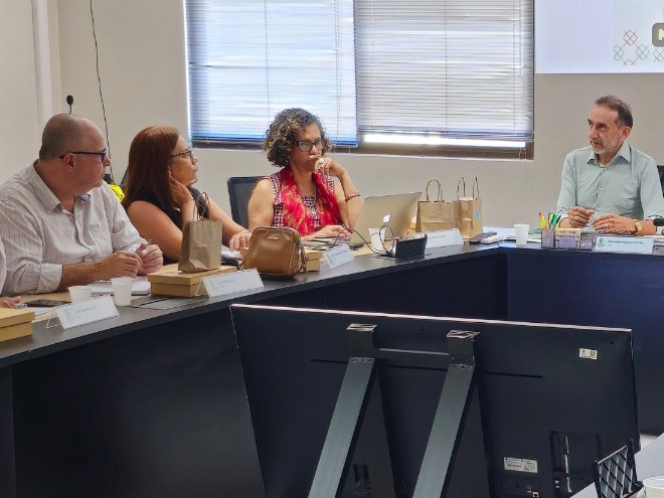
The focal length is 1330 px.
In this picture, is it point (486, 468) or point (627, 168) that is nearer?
point (486, 468)

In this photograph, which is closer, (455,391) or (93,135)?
(455,391)

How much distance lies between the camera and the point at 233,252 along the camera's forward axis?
17.2ft

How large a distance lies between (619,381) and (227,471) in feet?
6.58

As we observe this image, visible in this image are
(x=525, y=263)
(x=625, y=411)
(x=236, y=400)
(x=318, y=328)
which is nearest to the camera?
(x=625, y=411)

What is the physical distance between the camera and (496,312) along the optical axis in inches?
213

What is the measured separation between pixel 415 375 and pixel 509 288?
2.58 metres

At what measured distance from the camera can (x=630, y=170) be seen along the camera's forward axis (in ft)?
19.6

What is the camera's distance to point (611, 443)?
101 inches

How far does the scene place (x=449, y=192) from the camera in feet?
25.6

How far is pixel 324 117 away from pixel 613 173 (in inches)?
97.1

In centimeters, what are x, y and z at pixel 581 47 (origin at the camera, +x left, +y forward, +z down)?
(-139, 739, -112)

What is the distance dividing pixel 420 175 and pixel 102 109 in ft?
6.77

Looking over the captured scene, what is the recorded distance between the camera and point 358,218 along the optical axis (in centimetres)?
567

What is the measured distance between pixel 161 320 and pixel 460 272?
5.35 feet

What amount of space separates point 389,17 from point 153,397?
14.1 ft

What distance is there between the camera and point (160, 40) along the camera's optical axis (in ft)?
27.0

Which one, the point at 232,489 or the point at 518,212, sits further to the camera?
the point at 518,212

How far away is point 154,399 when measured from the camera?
13.0ft

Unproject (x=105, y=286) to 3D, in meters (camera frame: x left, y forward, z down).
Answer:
(0.74, 4.45, 0.13)

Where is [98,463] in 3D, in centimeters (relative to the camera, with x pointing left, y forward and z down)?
(65, 377, 60)

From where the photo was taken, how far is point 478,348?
8.97ft

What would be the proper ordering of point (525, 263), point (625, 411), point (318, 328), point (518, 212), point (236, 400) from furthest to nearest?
point (518, 212)
point (525, 263)
point (236, 400)
point (318, 328)
point (625, 411)
